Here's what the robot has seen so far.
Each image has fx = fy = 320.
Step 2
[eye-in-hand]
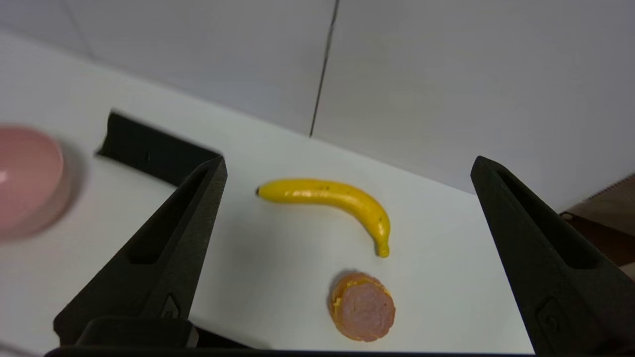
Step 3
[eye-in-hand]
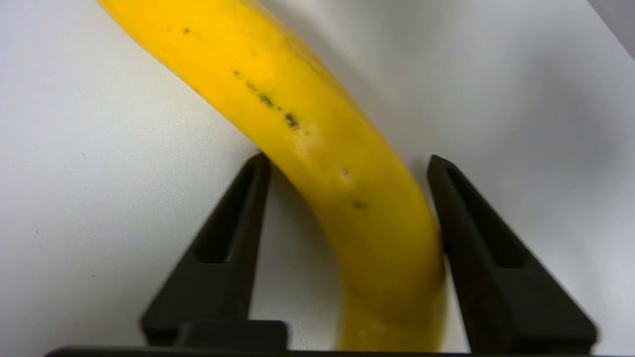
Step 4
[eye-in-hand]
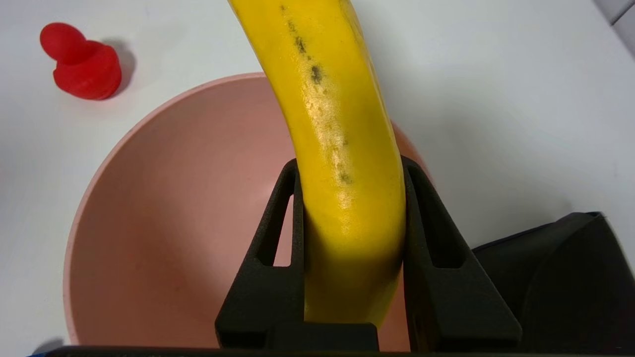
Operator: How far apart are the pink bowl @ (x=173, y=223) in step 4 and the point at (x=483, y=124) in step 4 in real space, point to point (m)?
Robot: 0.21 metres
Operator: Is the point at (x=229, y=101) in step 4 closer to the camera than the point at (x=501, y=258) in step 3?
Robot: no
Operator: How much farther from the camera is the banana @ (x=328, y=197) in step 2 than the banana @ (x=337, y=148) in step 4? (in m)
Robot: 0.37 metres
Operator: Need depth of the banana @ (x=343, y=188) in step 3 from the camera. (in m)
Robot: 0.09 metres
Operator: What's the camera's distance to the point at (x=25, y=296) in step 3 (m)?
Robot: 0.13 metres
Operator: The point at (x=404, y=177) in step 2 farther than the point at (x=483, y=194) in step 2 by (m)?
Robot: 0.43 metres
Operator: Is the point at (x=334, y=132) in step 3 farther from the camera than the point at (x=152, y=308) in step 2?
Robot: yes
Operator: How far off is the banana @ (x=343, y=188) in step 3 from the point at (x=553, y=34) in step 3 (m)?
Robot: 0.12 metres
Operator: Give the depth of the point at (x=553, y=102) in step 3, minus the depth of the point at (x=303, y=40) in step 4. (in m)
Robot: 0.06 metres
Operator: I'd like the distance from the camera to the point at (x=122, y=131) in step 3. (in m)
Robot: 0.13 metres
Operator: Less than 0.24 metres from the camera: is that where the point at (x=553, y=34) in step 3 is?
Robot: yes
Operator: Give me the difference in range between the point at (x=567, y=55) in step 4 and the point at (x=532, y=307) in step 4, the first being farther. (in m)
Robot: 0.09 metres
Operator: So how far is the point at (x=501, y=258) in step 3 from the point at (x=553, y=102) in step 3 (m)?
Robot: 0.09 metres
